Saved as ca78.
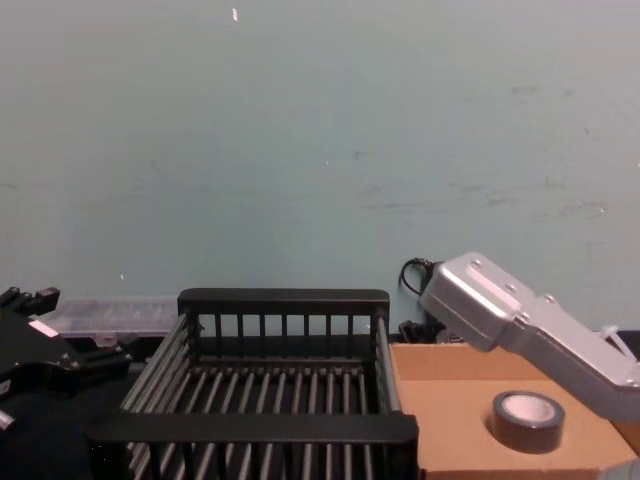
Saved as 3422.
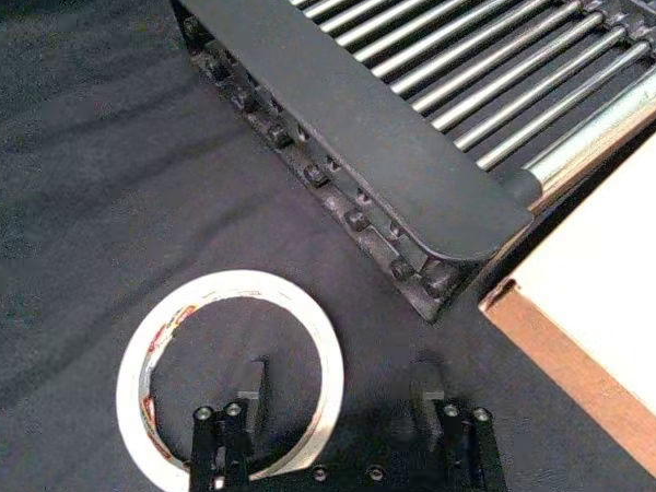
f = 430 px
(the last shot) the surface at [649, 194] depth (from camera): 22.0 centimeters
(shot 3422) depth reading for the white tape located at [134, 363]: 17.9 centimeters
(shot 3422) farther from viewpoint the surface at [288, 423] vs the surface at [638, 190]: the surface at [638, 190]
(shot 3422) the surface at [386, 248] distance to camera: 20.0 centimeters
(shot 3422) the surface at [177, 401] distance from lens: 18.1 centimeters
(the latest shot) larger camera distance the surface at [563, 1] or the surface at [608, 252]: the surface at [563, 1]
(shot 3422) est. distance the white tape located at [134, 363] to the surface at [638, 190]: 25.6 centimeters
